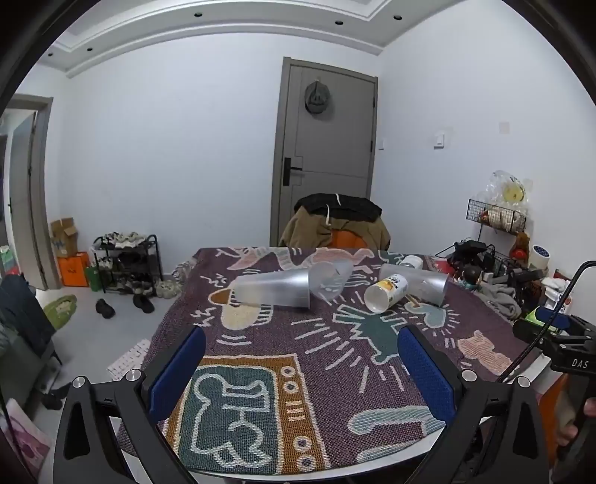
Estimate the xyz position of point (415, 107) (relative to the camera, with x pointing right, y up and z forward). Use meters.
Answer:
(0.816, 1.069, 1.207)

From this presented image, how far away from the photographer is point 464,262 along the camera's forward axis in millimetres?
680

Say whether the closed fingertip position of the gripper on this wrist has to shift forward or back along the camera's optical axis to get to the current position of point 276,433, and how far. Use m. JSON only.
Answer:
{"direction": "forward", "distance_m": 0.078}

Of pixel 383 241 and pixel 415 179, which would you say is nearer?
pixel 383 241

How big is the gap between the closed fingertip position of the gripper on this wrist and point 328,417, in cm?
19.5

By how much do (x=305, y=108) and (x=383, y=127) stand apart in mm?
687

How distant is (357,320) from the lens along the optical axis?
43.9cm

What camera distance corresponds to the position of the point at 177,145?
4.935 ft

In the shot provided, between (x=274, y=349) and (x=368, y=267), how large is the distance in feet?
1.491

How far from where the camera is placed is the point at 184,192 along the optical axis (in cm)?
166.3

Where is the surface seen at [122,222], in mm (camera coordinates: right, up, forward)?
(-1611, 325, 1605)

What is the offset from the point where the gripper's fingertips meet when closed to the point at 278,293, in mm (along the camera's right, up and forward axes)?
(-41, -34, 314)

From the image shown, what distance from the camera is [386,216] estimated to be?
5.759ft

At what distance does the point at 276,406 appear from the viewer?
247mm

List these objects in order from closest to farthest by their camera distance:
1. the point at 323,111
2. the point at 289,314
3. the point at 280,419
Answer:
the point at 280,419, the point at 289,314, the point at 323,111

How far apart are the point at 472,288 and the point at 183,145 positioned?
2026 millimetres

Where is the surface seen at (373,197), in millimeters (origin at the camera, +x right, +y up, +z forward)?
(666, 548, 1944)

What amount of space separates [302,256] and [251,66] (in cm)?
177.2

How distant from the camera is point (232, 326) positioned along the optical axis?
15.38 inches

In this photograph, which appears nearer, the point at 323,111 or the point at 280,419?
the point at 280,419

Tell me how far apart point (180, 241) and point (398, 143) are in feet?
6.445

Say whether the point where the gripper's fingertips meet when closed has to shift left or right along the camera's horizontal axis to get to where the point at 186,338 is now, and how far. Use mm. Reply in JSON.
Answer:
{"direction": "left", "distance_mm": 51}

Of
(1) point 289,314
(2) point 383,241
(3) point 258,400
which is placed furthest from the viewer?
(2) point 383,241

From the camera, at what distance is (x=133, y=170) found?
147.4 cm

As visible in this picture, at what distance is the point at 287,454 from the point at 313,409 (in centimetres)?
7.2

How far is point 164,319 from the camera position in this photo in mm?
328

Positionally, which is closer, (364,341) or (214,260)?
(364,341)
